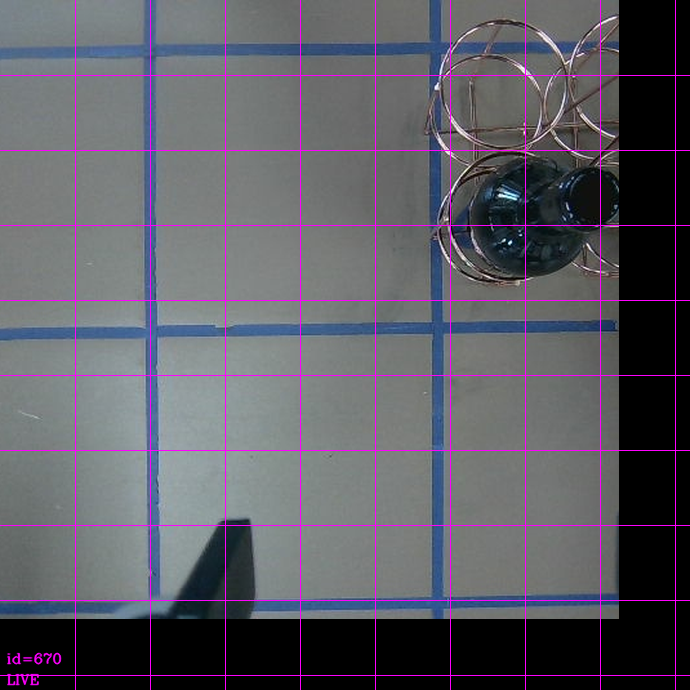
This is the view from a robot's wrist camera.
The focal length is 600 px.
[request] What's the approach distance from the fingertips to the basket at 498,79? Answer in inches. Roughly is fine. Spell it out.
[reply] fifteen inches
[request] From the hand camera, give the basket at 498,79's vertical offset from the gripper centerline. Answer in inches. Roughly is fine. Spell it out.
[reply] up nine inches
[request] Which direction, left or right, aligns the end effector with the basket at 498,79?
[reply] right
